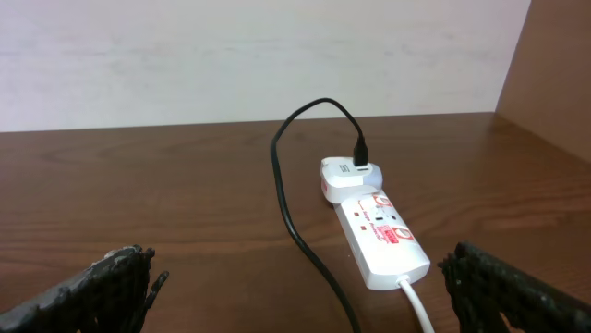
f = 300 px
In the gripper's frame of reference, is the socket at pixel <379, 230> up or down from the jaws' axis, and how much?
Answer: 0.115 m down
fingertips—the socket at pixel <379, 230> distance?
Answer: about 0.228 m
